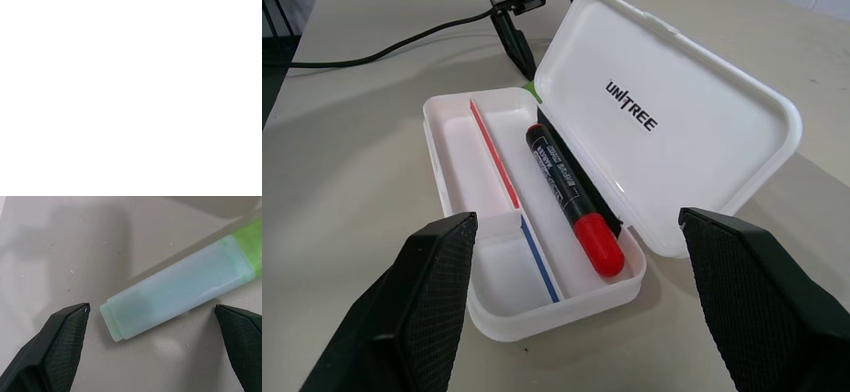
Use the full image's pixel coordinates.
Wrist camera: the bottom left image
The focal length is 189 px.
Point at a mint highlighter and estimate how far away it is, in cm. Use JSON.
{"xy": [179, 289], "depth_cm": 9.0}
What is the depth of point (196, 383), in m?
0.095
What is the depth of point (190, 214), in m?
0.103
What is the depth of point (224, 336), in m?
0.086
